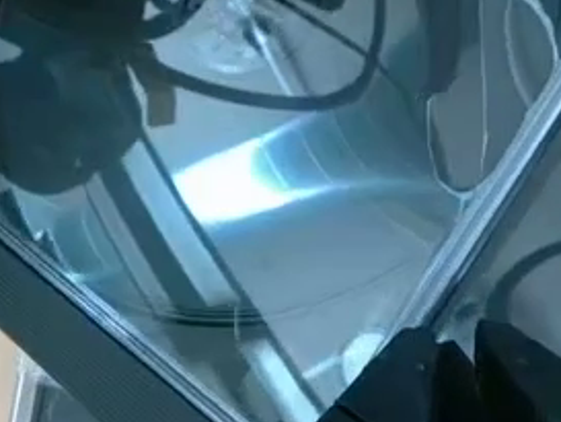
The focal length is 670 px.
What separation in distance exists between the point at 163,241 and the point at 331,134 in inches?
1.61

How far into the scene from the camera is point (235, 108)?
0.144 metres

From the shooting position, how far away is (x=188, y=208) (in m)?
0.142

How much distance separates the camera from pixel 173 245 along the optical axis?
0.141 m

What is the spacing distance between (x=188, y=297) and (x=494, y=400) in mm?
68

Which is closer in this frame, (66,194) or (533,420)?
(533,420)

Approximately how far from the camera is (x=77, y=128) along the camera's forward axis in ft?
0.500

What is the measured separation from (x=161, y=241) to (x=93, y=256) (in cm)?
1.5

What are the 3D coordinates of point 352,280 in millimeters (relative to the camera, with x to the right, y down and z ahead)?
(14, 13, 127)

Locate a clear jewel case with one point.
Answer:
[280,134]

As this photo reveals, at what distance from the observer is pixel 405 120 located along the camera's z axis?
13.1 centimetres

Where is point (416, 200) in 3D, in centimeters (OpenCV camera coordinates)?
(2.6, -0.2, 12.7)

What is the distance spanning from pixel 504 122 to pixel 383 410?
7.2cm

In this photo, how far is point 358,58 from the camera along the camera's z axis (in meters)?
0.137

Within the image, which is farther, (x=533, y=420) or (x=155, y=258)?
(x=155, y=258)

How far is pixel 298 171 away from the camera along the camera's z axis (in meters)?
0.137

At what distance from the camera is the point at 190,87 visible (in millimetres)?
148
